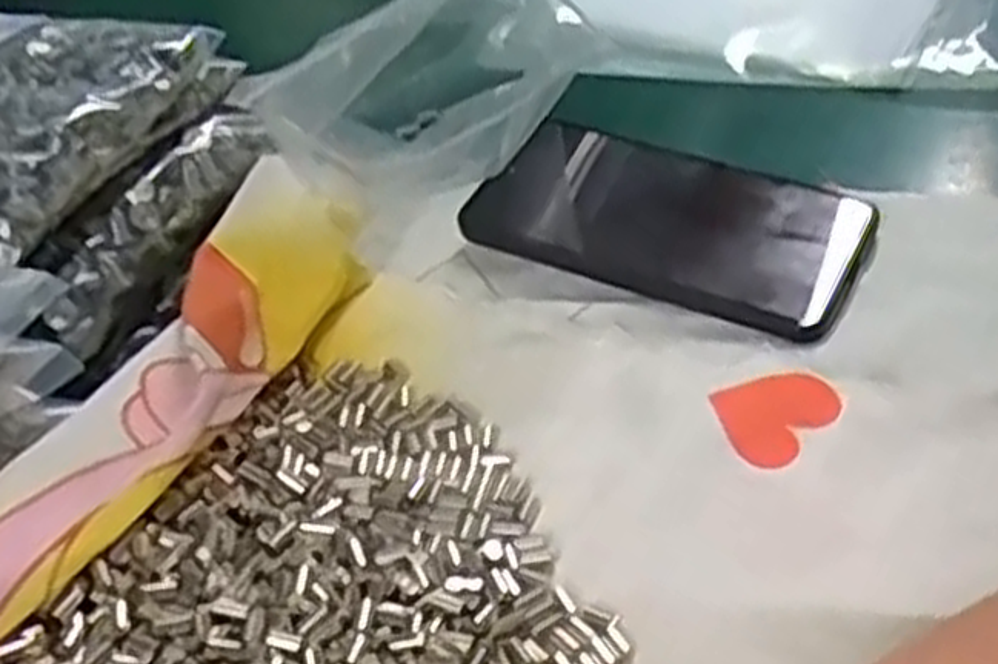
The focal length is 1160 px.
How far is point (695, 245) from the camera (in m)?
0.48
